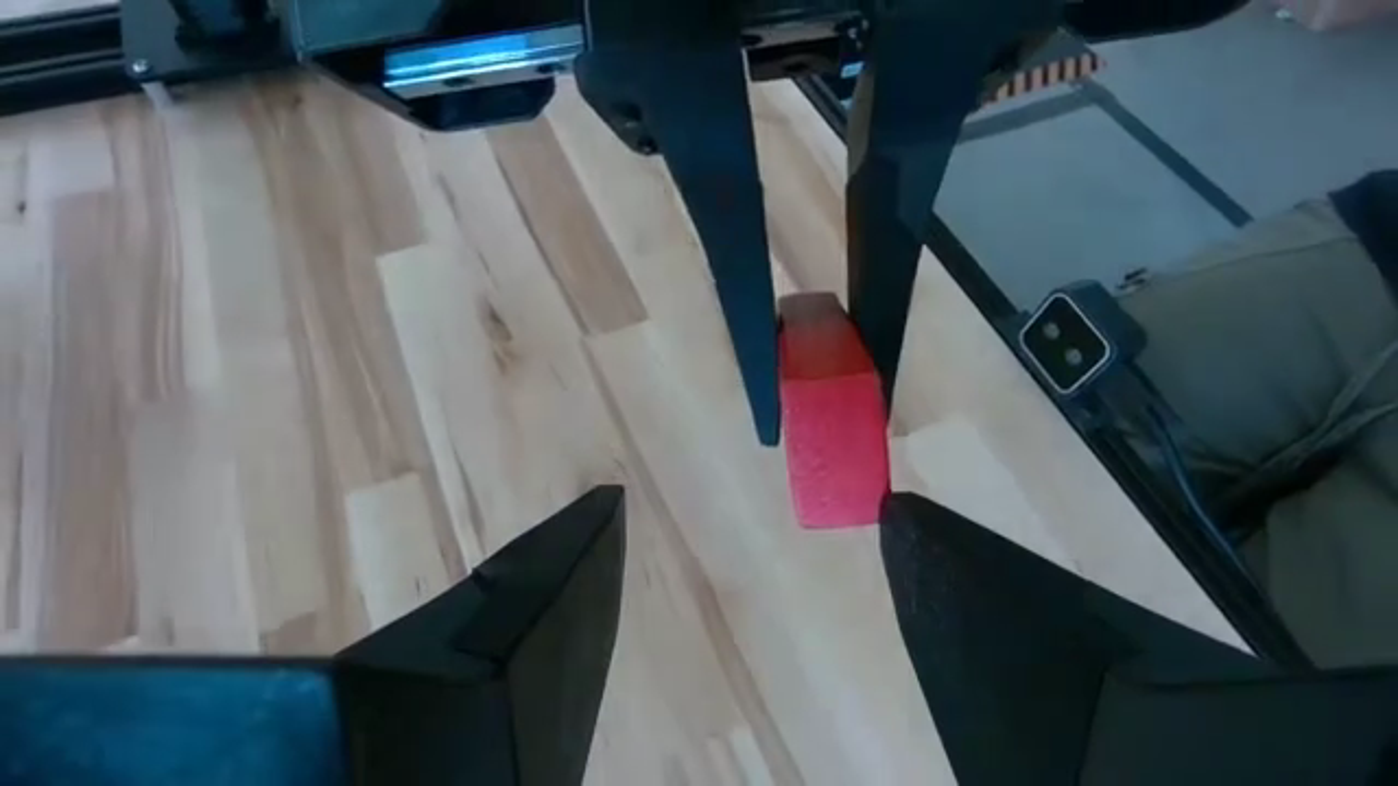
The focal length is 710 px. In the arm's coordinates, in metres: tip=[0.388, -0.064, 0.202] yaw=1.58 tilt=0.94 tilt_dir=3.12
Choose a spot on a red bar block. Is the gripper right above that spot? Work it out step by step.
Red bar block: at (833, 389)
Where the gripper would land: (707, 739)
Offset right in the picture ≈ 0.010 m
Offset up in the picture ≈ 0.018 m
Picture right, in the arm's axes = (cos(yaw), sin(yaw)) = (cos(1.58), sin(1.58)) = (-0.009, 1.000)
Picture up, in the arm's axes = (-sin(yaw), cos(yaw)) = (-1.000, -0.009)
Move = offset right × picture right + offset up × picture up = 0.010 × (-0.009, 1.000) + 0.018 × (-1.000, -0.009) = (-0.018, 0.010) m
Goal = tip + move = (0.388, -0.064) + (-0.018, 0.010) = (0.370, -0.054) m
Distance to move = √((-0.018)² + 0.010²) = 0.021 m
Lined up (within 0.02 m)? 0.021 ≥ 0.02, so no
